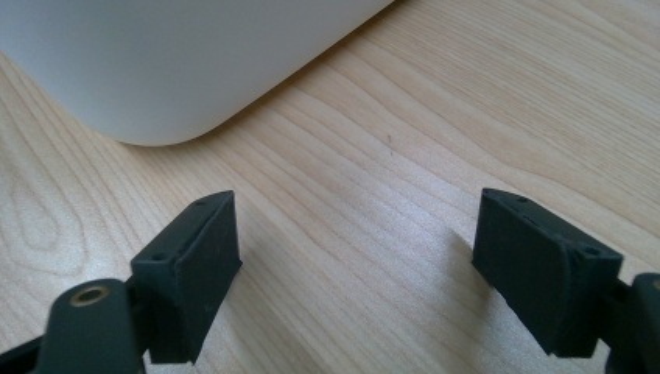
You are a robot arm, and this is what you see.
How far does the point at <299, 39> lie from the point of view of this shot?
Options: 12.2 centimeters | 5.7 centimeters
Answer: 12.2 centimeters
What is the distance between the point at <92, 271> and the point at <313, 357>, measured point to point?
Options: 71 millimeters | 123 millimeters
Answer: 71 millimeters
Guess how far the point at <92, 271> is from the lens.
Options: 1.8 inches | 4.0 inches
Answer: 4.0 inches
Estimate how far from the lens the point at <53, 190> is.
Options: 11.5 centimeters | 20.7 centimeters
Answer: 11.5 centimeters
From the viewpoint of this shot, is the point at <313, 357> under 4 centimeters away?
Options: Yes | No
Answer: No
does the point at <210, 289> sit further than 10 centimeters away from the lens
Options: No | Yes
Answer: No
